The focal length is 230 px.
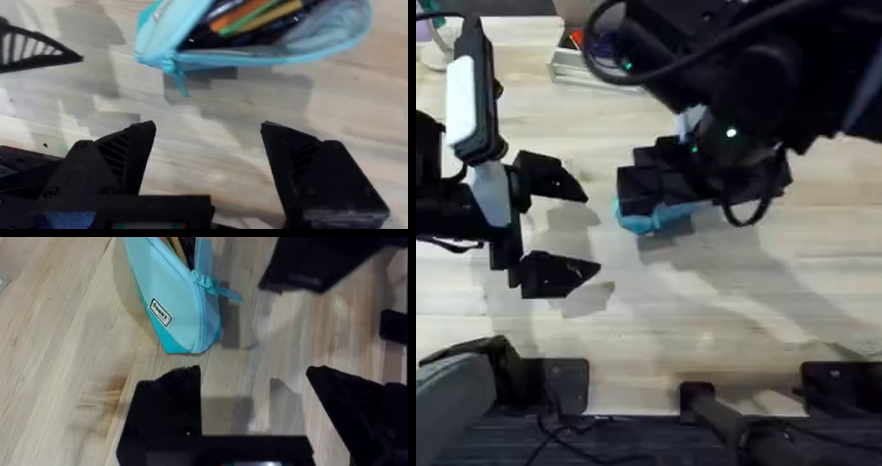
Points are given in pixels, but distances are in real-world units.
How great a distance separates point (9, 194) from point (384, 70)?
16.14 inches

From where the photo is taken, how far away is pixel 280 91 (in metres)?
0.307

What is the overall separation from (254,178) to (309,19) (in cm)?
24.0

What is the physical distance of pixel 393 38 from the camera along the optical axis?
0.269m

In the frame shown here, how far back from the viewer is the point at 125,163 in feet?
0.455

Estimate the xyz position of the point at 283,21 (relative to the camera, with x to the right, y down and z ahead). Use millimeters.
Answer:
(79, -93, 241)

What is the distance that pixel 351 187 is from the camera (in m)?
0.110

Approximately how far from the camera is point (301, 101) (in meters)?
0.310

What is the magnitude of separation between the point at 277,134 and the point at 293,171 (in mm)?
38

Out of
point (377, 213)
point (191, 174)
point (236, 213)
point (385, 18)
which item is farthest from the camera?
point (236, 213)

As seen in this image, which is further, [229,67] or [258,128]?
[258,128]

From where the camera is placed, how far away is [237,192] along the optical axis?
0.383m

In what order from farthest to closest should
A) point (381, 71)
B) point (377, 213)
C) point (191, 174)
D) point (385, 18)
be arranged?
point (191, 174) → point (381, 71) → point (385, 18) → point (377, 213)

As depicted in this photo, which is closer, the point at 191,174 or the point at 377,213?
the point at 377,213

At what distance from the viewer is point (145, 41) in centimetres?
23.8

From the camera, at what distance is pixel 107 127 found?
35.4 cm

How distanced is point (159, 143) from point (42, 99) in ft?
0.600

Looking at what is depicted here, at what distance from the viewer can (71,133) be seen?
364 millimetres

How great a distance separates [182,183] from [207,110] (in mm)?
140

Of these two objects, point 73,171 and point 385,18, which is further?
point 385,18

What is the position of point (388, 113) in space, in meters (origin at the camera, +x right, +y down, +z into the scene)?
(0.238, 0.002, 0.305)

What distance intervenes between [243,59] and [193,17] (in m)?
0.055

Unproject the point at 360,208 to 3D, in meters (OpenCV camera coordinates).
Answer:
(0.066, 0.042, 0.100)
